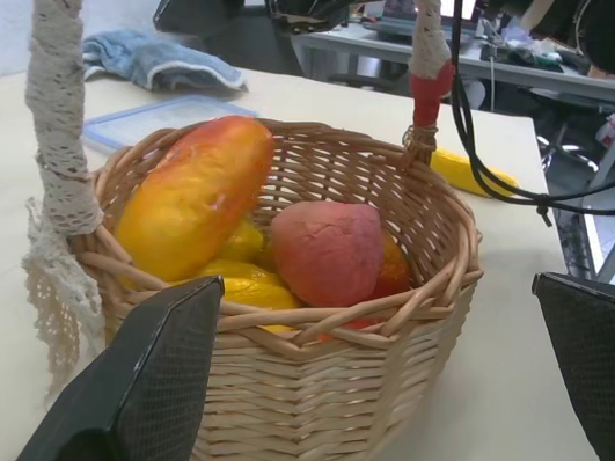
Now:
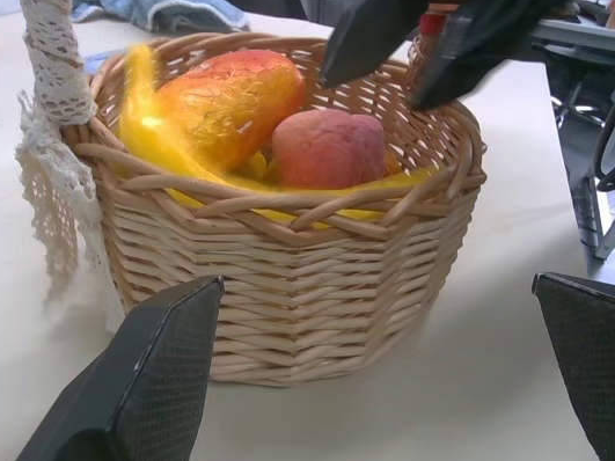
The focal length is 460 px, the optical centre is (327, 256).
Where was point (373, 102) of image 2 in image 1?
[369, 180]
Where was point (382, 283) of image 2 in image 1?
[385, 384]
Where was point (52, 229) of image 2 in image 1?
[55, 328]
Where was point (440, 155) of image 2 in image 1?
[436, 235]
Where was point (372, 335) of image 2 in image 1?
[375, 430]
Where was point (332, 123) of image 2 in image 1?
[333, 216]
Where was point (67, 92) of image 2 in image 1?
[76, 206]
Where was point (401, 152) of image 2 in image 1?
[397, 228]
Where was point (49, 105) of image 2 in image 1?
[57, 218]
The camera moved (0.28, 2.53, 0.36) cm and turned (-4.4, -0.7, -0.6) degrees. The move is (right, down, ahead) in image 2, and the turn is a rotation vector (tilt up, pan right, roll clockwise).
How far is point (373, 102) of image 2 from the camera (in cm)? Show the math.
In image 1: (369, 180)
Lens distortion: small
With the camera's turn undone = (369, 180) rotated by (4.4, 0.7, 0.6) degrees = (376, 144)
Shift in y = 144 - 102 = 42 px
Pixels from centre = 144 - 256 = -112 px
Depth = (focal length × move down - pixels from centre × move ahead) / shift = (460 × 2.53 - (-112) × 0.36) / 42 = (1163.8 - (-40.32)) / 42 = 1204.12 / 42 = 28.7 cm
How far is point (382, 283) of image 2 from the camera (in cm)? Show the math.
In image 1: (385, 384)
Lens distortion: small
With the camera's turn undone = (385, 384) rotated by (4.4, 0.7, 0.6) degrees = (388, 347)
Shift in y = 347 - 283 = 64 px
Pixels from centre = 347 - 256 = 91 px
Depth = (focal length × move down - pixels from centre × move ahead) / shift = (460 × 2.53 - 91 × 0.36) / 64 = (1163.8 - 32.76) / 64 = 1131.04 / 64 = 17.7 cm
